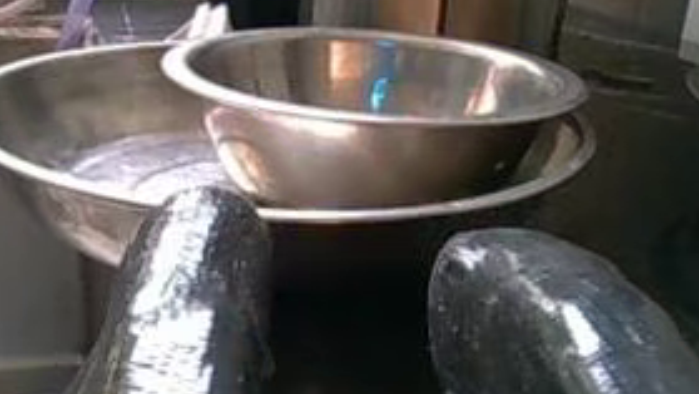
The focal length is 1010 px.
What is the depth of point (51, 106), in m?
0.333
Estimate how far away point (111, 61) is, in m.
0.360
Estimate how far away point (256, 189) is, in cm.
30.1
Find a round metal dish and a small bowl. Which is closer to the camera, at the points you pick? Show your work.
Round metal dish: pixel (93, 134), depth ≈ 34.1 cm
Small bowl: pixel (326, 116), depth ≈ 27.1 cm
Compare the depths: 27.1 < 34.1
Closer: small bowl
